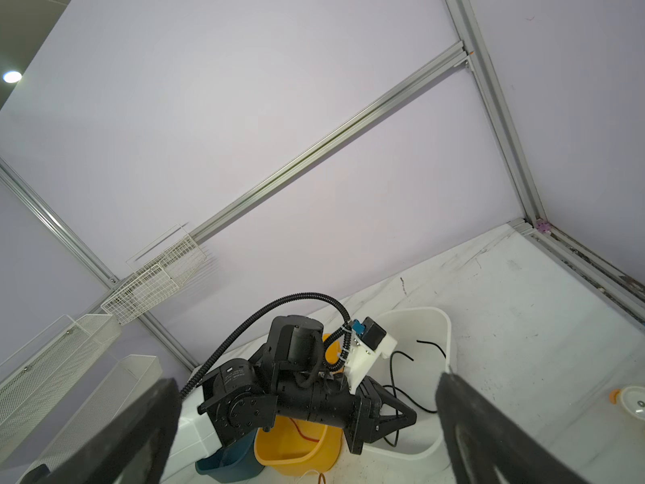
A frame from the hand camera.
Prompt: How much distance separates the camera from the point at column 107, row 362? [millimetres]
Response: Around 797 millimetres.

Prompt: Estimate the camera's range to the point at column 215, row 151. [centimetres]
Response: Around 68.2 centimetres.

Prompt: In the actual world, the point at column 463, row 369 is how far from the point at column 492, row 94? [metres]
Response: Around 0.503 metres.

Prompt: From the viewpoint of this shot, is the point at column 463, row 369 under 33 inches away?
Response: Yes.

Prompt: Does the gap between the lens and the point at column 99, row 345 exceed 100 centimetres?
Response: No.

